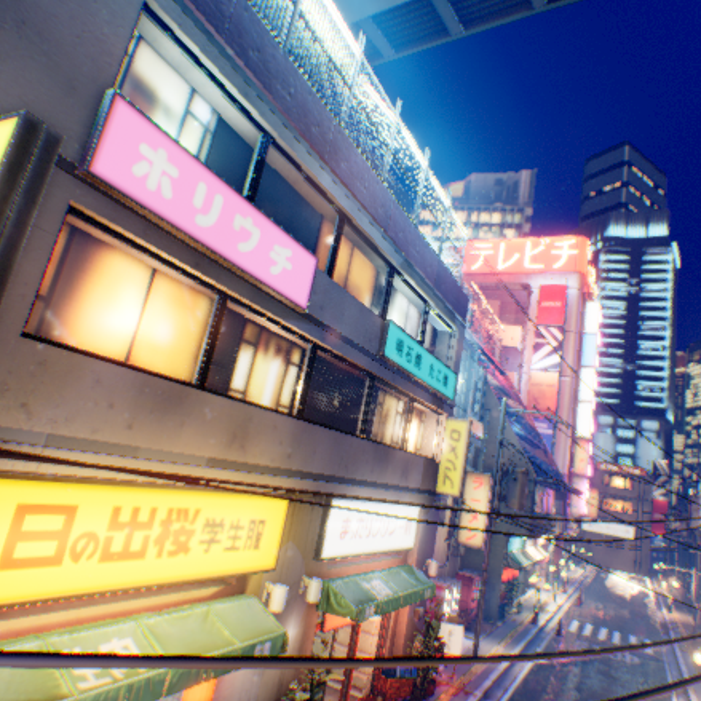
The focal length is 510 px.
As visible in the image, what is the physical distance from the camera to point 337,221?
1173 cm

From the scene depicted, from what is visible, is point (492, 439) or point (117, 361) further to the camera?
point (492, 439)

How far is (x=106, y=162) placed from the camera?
622 centimetres

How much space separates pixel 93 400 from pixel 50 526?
1494 mm

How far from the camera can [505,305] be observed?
172ft

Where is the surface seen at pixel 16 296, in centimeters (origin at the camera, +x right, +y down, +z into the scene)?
(-348, -58, 564)

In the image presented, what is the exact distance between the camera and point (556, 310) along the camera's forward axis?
48.9 metres

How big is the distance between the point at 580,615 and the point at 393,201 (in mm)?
30094

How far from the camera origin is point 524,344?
160 feet

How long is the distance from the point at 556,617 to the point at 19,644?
101ft

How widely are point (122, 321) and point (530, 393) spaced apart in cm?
4557

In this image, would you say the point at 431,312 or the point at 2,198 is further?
the point at 431,312

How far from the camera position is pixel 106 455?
6.64m

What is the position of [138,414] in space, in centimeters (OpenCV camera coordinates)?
(-277, 83, 699)

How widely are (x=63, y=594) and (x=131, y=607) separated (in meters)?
1.28

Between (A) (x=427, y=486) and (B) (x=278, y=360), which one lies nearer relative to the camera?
(B) (x=278, y=360)

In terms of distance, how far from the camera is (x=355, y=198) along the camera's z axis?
37.8ft

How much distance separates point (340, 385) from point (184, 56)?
7506 millimetres

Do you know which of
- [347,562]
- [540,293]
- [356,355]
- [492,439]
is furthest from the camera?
[540,293]

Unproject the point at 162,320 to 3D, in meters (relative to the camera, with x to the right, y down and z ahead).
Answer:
(-2.82, -0.47, 7.98)

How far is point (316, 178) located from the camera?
10125mm

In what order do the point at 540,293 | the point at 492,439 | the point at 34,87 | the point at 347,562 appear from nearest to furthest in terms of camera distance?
the point at 34,87
the point at 347,562
the point at 492,439
the point at 540,293

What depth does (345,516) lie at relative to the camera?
12.1 m
